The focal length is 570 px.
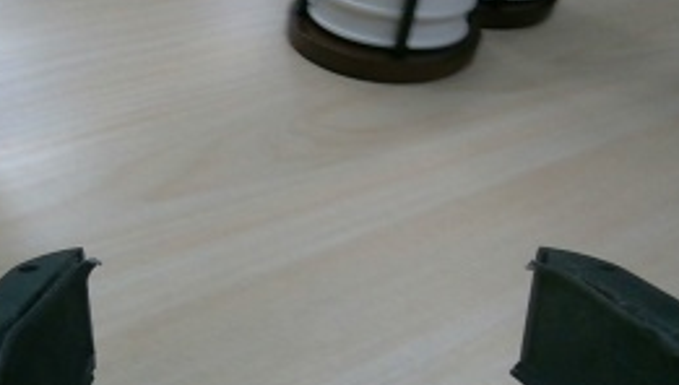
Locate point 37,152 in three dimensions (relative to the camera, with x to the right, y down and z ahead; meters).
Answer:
(-0.125, -0.017, 0.221)

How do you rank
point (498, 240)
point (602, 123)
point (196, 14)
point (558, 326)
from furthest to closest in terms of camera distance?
point (196, 14)
point (602, 123)
point (498, 240)
point (558, 326)

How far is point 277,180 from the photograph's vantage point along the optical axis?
8.94 inches

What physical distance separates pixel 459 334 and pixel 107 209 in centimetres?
13.0

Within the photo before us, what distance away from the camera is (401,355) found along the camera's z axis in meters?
0.17

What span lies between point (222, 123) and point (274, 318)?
4.39 inches

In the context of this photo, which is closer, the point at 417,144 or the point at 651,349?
the point at 651,349

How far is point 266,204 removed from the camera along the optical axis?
215mm

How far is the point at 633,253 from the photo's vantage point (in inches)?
8.73

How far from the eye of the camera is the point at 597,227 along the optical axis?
0.23m

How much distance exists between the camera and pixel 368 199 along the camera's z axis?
8.90 inches

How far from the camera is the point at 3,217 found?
0.19m

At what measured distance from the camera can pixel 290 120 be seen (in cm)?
26.1

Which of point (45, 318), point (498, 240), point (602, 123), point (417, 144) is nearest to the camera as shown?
point (45, 318)

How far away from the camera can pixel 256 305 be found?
177 millimetres

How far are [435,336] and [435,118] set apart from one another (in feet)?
0.42

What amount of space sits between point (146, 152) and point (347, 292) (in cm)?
10.6

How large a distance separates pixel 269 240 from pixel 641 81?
0.791 ft

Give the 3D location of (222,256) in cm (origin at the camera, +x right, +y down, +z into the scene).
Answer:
(-4.1, 2.2, 19.1)

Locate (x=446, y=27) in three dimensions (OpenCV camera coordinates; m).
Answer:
(0.052, -0.082, 0.299)

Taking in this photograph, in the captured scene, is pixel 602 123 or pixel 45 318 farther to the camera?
pixel 602 123

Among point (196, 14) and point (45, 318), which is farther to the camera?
point (196, 14)

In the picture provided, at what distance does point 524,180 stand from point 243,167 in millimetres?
117
